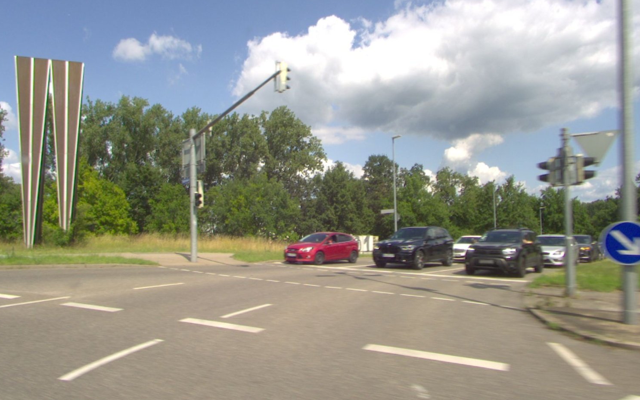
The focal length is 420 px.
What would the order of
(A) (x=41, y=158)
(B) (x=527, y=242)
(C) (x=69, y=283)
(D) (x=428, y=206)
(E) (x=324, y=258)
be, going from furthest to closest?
(D) (x=428, y=206) > (A) (x=41, y=158) > (E) (x=324, y=258) > (B) (x=527, y=242) > (C) (x=69, y=283)

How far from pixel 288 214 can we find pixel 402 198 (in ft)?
66.0

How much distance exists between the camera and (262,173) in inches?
2654

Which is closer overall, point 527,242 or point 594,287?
point 594,287

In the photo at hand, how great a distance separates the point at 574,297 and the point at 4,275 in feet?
48.2

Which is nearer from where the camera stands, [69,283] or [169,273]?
[69,283]

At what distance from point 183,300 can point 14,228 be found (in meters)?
64.3

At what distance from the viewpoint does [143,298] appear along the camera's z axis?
27.2 feet

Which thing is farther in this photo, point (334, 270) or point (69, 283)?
point (334, 270)

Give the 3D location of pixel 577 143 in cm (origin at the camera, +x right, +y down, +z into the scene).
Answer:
(543, -113, 951)

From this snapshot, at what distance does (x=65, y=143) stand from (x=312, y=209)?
43.1 m

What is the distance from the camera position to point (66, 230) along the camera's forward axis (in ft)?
83.7

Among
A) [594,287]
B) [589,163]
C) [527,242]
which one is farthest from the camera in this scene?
[527,242]

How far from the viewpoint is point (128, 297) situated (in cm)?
841

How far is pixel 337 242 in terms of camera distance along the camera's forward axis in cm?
1988

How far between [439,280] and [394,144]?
18844mm

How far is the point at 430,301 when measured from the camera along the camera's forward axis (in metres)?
8.73

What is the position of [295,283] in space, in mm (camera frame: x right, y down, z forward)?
(-692, 2193, 11426)

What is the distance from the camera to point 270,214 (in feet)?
210

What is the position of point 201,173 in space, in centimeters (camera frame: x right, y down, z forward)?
(-521, -112, 1819)

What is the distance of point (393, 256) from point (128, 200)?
6069 cm

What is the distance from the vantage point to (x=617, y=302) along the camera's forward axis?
8857 mm

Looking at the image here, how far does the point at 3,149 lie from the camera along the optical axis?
224 ft
